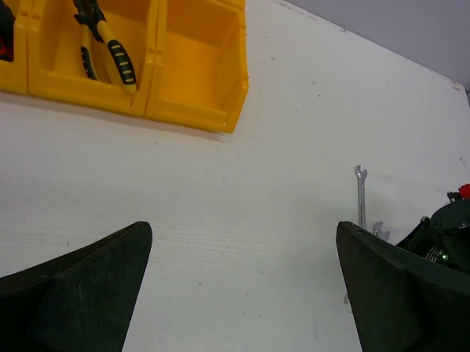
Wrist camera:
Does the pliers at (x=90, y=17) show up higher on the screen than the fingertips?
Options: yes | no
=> yes
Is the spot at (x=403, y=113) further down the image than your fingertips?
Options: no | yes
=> no
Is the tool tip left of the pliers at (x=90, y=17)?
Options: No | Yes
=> No
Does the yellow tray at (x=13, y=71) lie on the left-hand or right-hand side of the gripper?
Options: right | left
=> left
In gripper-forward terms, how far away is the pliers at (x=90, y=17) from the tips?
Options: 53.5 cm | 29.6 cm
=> 29.6 cm
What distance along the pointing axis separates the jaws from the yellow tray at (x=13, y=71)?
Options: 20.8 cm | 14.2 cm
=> 20.8 cm
